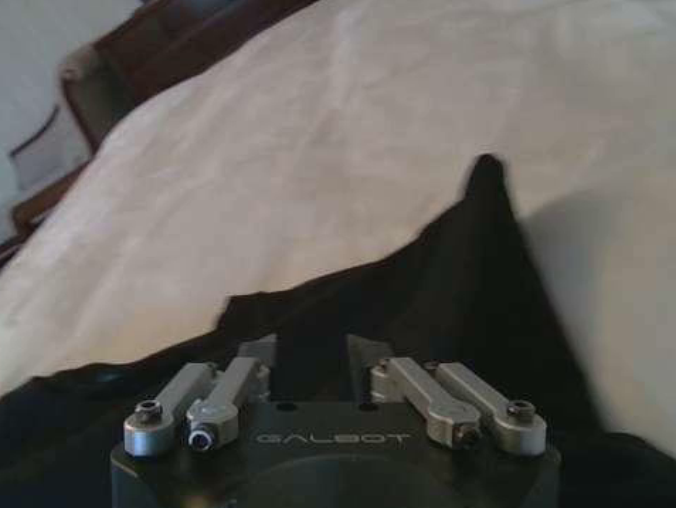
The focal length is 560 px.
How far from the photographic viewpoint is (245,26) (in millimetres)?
2798

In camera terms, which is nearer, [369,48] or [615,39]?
[615,39]

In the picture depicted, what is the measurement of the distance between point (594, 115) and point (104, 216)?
619mm

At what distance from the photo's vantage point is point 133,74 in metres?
2.898

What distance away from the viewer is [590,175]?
1.020ft

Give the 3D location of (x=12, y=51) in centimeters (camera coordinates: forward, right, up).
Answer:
(322.7, -203.7, 126.3)

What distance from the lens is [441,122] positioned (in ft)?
1.483

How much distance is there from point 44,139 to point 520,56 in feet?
11.950

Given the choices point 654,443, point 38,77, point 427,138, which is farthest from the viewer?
point 38,77

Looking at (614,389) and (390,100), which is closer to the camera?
(614,389)

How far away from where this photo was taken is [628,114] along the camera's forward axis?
346 mm

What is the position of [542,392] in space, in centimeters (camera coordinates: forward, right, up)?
(22.4, 7.8, -5.3)

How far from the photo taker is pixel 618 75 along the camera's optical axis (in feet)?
1.253

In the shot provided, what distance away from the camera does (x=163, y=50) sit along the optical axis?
9.320 ft

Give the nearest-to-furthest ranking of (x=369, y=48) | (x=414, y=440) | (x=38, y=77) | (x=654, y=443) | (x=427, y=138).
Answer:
(x=414, y=440) → (x=654, y=443) → (x=427, y=138) → (x=369, y=48) → (x=38, y=77)

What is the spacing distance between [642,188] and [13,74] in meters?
3.912

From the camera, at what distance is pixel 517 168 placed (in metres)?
0.356

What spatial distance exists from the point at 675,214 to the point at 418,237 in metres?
0.116

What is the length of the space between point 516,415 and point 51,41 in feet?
12.514

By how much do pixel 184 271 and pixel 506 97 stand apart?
11.81 inches

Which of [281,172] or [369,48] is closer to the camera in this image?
[281,172]

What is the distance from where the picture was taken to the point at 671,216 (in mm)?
251

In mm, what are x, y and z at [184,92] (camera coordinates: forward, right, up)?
(1253, -358, 376)
